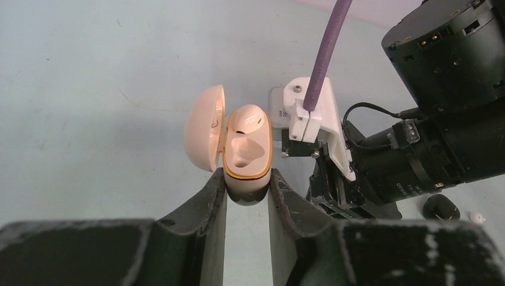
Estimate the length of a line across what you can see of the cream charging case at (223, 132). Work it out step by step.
True size: about 4.7 cm
Endpoints: (193, 104), (270, 176)
Size in the image = sqrt((270 - 193)^2 + (176 - 104)^2) = 105 px
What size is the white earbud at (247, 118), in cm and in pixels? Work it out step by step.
True size: about 1.8 cm
Endpoints: (232, 127), (263, 111)
Size in the image = sqrt((263 - 232)^2 + (127 - 111)^2) = 35 px
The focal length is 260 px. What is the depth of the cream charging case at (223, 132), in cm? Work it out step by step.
Distance from the camera = focal length * true size / size in the image = 260 * 4.7 / 105 = 11.6 cm
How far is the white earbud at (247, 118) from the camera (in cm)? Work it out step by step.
Distance from the camera = focal length * true size / size in the image = 260 * 1.8 / 35 = 13.4 cm
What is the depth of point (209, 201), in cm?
9.6
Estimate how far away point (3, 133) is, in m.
0.252
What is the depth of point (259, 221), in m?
0.283
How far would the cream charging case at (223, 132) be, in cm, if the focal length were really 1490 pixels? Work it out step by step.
Distance from the camera = focal length * true size / size in the image = 1490 * 4.7 / 105 = 66.7 cm
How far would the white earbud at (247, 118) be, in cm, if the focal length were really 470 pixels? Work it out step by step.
Distance from the camera = focal length * true size / size in the image = 470 * 1.8 / 35 = 24.2 cm
